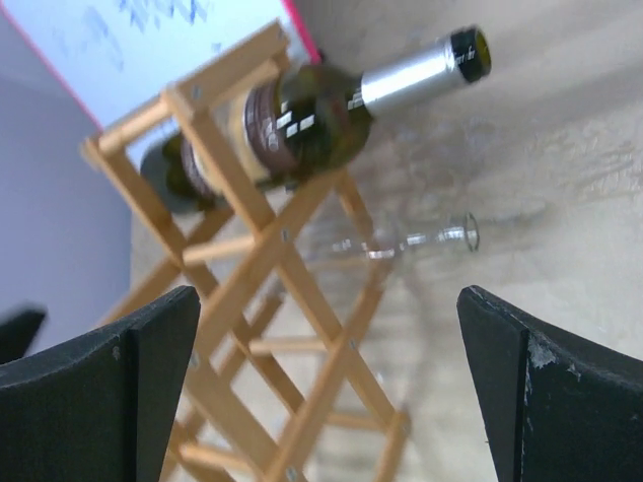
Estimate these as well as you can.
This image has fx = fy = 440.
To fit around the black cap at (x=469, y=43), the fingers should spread 18 millimeters.
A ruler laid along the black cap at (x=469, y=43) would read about 27 millimeters.
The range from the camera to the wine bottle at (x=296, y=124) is 275 millimeters.
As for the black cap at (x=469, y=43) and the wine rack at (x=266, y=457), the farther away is the wine rack.
